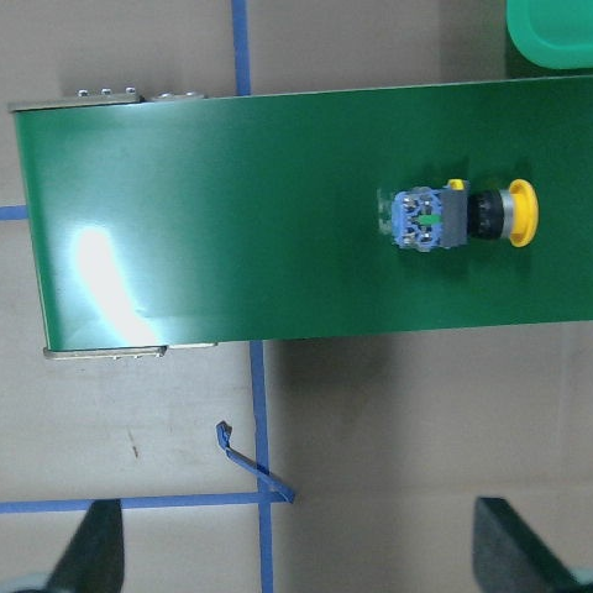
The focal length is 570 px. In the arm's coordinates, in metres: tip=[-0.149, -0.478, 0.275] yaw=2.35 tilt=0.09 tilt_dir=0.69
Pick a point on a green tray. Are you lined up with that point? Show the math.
Green tray: pixel (559, 33)
Going straight down, the gripper lands at: (278, 324)
Offset right in the image ≈ 0.198 m
Offset up in the image ≈ 0.190 m
Image right, in the arm's axes = (cos(yaw), sin(yaw)) = (cos(2.35), sin(2.35)) = (-0.703, 0.711)
Image up, in the arm's axes = (-sin(yaw), cos(yaw)) = (-0.711, -0.703)
Move = offset right × image right + offset up × image up = 0.198 × (-0.703, 0.711) + 0.190 × (-0.711, -0.703) = (-0.274, 0.007) m
New position = tip + move = (-0.149, -0.478) + (-0.274, 0.007) = (-0.423, -0.471) m
Distance to move = √((-0.274)² + 0.007²) = 0.274 m
Lined up (within 0.02 m)? 0.274 ≥ 0.02, so no
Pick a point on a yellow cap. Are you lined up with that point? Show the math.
Yellow cap: pixel (526, 204)
Going straight down, the gripper lands at: (278, 324)
Offset right in the image ≈ 0.137 m
Offset up in the image ≈ 0.077 m
Image right, in the arm's axes = (cos(yaw), sin(yaw)) = (cos(2.35), sin(2.35)) = (-0.703, 0.711)
Image up, in the arm's axes = (-sin(yaw), cos(yaw)) = (-0.711, -0.703)
Move = offset right × image right + offset up × image up = 0.137 × (-0.703, 0.711) + 0.077 × (-0.711, -0.703) = (-0.151, 0.043) m
New position = tip + move = (-0.149, -0.478) + (-0.151, 0.043) = (-0.300, -0.435) m
Distance to move = √((-0.151)² + 0.043²) = 0.157 m
Lined up (within 0.02 m)? 0.157 ≥ 0.02, so no
